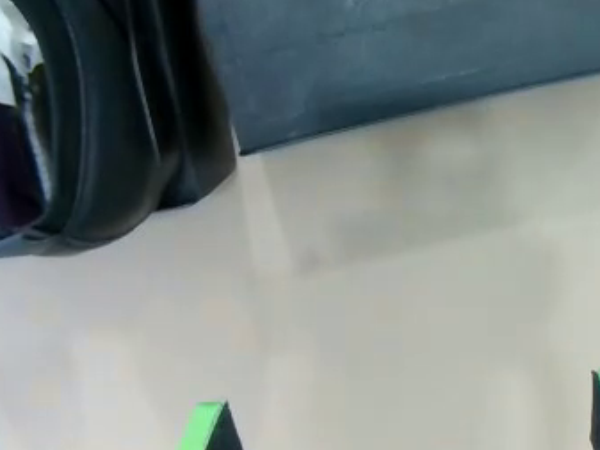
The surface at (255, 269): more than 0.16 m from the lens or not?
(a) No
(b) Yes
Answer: b
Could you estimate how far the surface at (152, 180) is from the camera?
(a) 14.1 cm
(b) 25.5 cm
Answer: b
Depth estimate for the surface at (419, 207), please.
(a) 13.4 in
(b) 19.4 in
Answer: a
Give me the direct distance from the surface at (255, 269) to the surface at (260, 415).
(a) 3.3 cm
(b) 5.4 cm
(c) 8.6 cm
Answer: c
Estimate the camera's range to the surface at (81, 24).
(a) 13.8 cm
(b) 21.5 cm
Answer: b
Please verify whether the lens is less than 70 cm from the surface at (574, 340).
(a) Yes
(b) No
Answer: a
